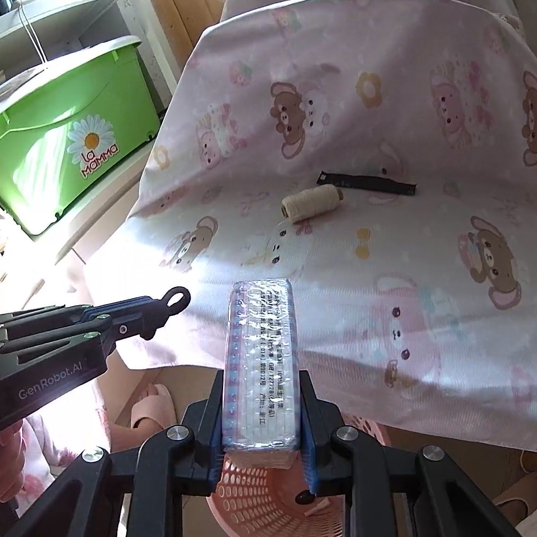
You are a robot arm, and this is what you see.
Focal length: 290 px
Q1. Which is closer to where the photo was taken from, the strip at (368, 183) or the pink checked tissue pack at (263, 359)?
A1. the pink checked tissue pack

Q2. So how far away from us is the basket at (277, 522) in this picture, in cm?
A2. 36cm

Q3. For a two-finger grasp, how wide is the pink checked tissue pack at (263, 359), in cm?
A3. 3cm

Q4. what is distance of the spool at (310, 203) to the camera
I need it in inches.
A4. 9in

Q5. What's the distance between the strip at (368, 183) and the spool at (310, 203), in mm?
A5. 74mm

